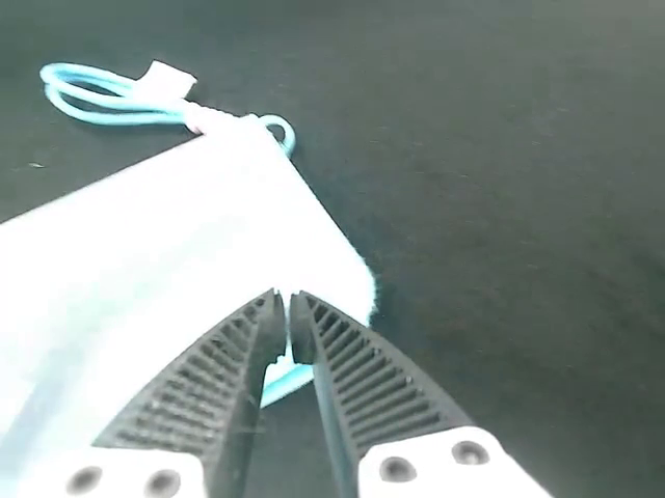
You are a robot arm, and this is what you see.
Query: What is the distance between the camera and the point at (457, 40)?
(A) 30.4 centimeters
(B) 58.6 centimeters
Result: A
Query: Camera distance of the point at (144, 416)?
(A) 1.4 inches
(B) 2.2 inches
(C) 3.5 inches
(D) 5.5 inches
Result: C
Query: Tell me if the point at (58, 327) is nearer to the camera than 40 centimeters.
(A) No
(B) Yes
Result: B
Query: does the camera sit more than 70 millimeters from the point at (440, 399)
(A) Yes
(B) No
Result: A
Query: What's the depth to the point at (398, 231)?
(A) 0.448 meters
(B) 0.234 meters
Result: B
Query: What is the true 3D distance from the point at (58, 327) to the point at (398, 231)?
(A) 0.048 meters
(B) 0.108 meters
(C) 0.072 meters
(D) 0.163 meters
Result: D
